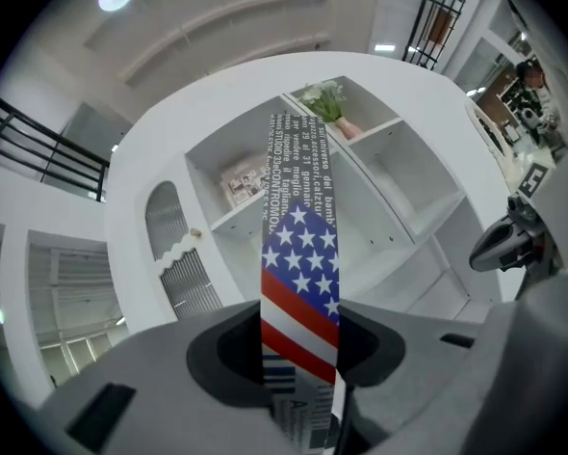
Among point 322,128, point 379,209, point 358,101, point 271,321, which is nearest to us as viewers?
point 271,321

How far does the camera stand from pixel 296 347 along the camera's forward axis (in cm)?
7.0

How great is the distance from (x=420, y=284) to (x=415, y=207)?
0.327 m

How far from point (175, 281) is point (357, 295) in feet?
1.527

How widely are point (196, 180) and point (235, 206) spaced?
16.4cm

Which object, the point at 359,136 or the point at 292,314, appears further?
the point at 359,136

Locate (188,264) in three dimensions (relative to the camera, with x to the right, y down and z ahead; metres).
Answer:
(-0.252, 0.096, 0.338)

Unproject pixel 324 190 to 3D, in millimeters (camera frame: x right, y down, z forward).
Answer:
(27, -25, 93)

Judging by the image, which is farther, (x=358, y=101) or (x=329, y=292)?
(x=358, y=101)

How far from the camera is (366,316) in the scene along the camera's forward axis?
0.063 metres

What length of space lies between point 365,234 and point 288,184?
0.476m

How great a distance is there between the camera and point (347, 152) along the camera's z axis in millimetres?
332

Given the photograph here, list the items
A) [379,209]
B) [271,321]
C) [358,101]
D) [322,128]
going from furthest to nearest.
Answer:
[358,101] > [379,209] > [322,128] > [271,321]

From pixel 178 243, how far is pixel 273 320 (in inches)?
15.40

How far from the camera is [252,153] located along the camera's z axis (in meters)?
0.582

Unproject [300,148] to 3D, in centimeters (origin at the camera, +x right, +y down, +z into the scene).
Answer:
(1.2, -5.8, 9.9)

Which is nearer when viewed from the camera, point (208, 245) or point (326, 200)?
point (326, 200)

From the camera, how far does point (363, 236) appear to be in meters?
0.496

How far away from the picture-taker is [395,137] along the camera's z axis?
15.40 inches

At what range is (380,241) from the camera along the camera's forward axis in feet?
1.279

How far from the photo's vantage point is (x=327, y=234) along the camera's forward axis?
0.084 metres

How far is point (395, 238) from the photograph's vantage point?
0.312 meters

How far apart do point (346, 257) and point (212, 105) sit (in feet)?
3.994
